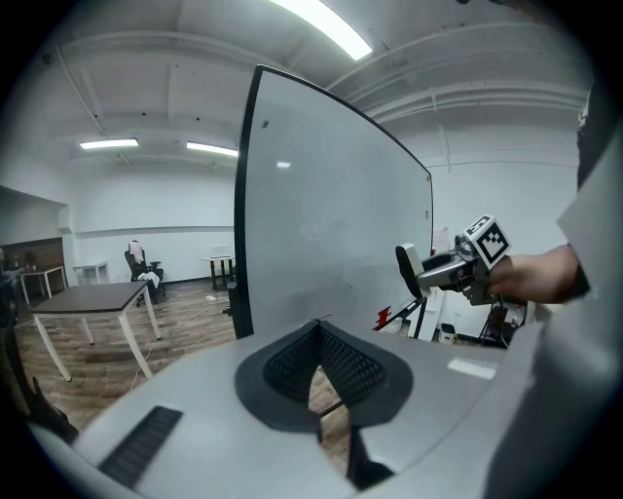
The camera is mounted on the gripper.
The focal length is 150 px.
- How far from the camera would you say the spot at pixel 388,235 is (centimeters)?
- 57.1 cm
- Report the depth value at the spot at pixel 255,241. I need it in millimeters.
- 301 mm
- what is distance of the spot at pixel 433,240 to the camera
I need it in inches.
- 54.0 in
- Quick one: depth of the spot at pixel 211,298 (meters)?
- 2.486 m
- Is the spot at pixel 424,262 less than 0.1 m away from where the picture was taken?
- no
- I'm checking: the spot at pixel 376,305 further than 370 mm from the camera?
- yes
